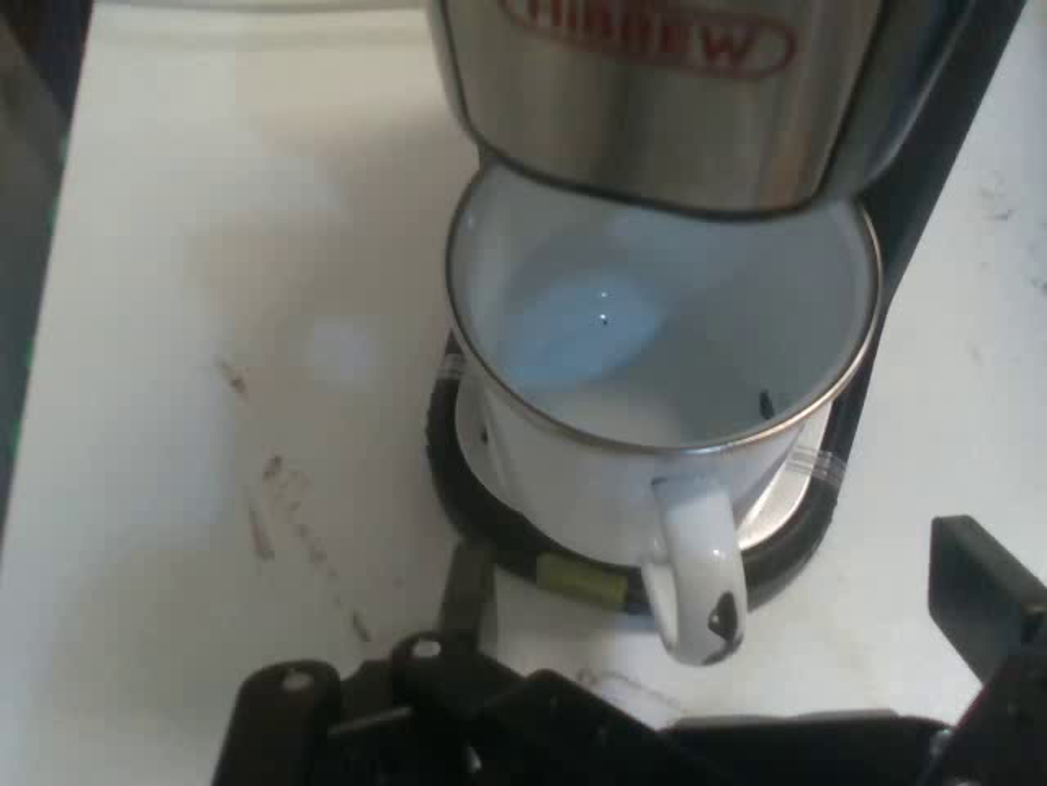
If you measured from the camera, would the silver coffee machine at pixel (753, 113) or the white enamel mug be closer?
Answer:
the silver coffee machine
